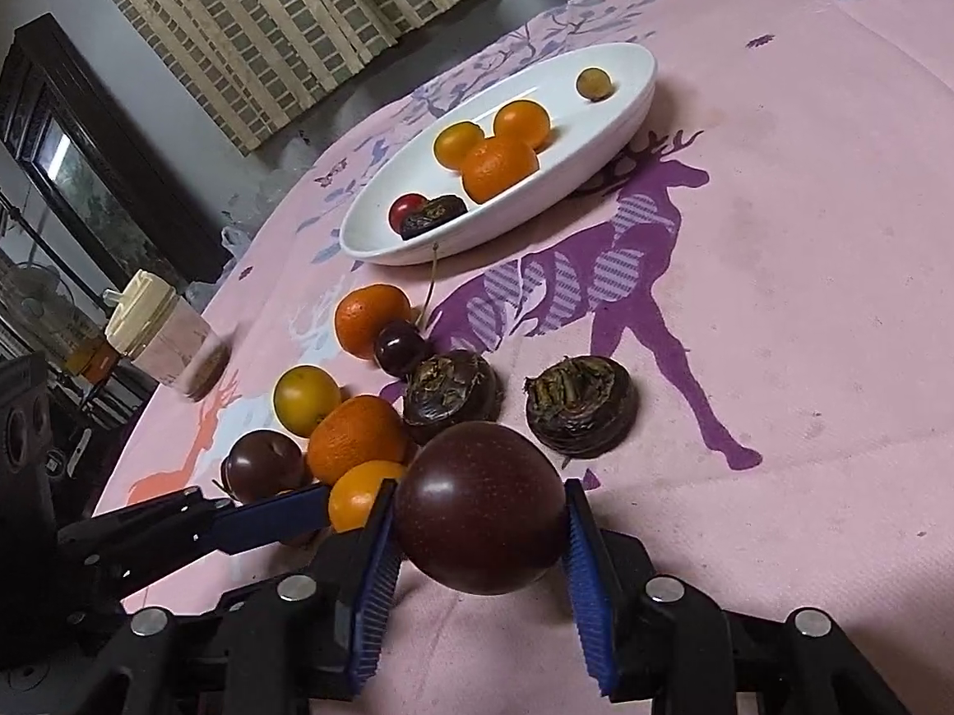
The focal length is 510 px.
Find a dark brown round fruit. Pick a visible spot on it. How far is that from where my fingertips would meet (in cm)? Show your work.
Where the fingertips would meet: pixel (486, 506), depth ~ 12.9 cm
Dark brown round fruit: pixel (481, 501), depth ~ 9.5 cm
Forward = object depth - fingertip depth = 9.5 - 12.9 = -3.4 cm
Right of the fingertips ~ -0.1 cm
Down from the fingertips ~ -1.1 cm
Distance = sqrt(forward**2 + right**2 + down**2) = sqrt((-3.4)**2 + (-0.1)**2 + (-1.1)**2) = 3.6 cm
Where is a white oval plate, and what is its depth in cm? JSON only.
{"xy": [559, 160], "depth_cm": 22.6}
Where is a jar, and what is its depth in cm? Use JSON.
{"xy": [152, 327], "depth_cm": 38.1}
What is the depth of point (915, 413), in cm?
9.8
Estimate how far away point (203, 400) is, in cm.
42.5
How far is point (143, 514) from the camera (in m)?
0.17
